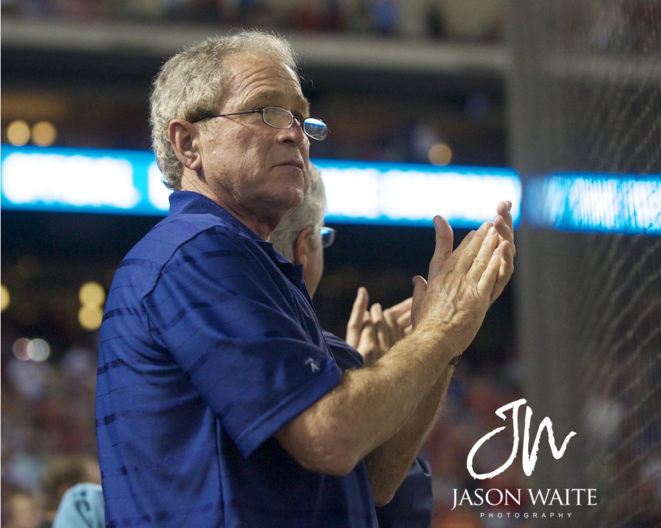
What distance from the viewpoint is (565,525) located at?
21.5 ft

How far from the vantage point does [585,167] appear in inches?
256

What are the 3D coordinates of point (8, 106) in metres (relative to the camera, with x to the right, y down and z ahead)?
(-5.87, -2.87, 32.97)

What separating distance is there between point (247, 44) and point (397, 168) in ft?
74.1

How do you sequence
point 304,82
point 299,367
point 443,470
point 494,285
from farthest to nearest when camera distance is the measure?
point 443,470 > point 304,82 > point 494,285 > point 299,367

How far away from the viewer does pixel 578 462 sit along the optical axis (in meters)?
6.39

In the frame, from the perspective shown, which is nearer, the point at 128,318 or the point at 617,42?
the point at 128,318

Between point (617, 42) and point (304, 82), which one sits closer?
point (304, 82)

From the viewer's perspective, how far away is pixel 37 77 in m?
32.0

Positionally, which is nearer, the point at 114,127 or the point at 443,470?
the point at 443,470

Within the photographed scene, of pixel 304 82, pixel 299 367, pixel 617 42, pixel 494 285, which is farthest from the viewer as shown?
pixel 617 42

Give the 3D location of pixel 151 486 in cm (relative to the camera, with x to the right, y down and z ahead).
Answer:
(-30, 37, 301)

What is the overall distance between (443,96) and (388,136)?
2.25m

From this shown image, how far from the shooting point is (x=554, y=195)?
21.9 ft

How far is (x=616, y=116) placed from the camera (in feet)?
20.5

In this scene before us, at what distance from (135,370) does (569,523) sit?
368cm

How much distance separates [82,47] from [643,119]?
24132 mm

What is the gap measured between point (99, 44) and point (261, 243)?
1026 inches

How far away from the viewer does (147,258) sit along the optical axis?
3.19m

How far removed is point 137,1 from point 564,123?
2542cm

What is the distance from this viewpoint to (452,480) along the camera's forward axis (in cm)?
1992

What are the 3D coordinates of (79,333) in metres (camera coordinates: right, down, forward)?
(-4.30, 1.20, 31.03)

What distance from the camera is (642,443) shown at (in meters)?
6.83
